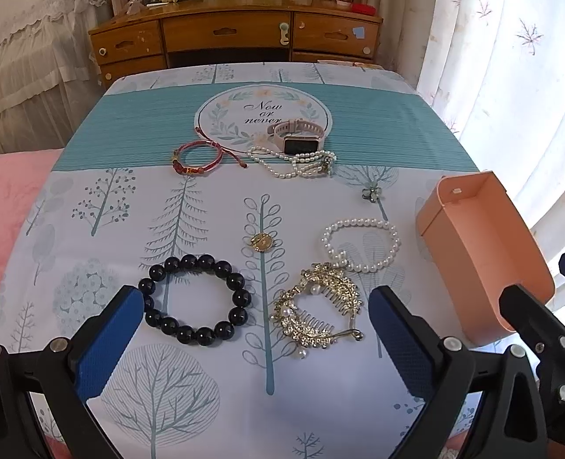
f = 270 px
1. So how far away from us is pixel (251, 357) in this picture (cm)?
19.2 cm
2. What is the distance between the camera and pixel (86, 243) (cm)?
23.4 cm
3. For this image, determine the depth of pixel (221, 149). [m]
0.316 m
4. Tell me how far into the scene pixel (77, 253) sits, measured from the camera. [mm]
226 mm
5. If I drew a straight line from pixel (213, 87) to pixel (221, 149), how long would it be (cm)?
20.1 cm
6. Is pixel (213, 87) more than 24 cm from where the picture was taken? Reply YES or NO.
YES
